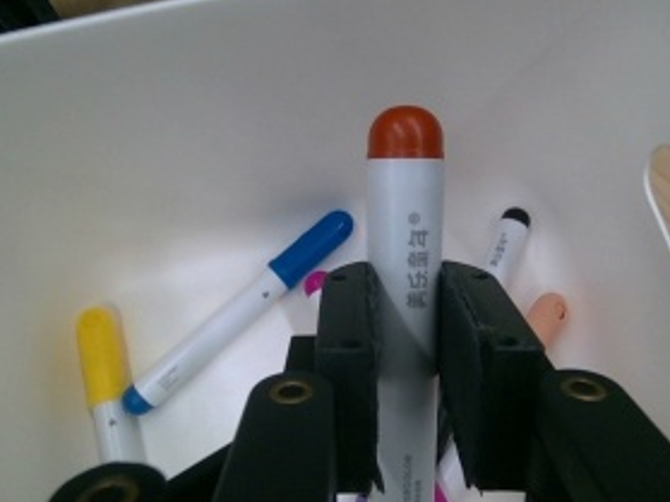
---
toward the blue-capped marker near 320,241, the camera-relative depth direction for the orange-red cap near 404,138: farther
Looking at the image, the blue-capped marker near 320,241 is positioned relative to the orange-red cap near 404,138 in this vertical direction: down.
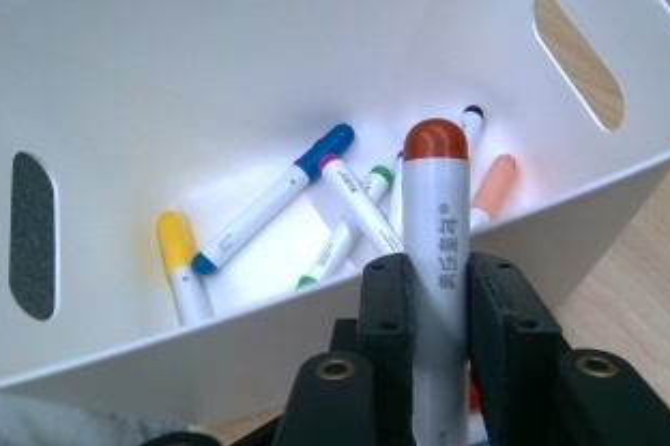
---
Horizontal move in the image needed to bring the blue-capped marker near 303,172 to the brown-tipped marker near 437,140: right.
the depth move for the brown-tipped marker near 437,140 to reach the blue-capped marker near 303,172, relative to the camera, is farther
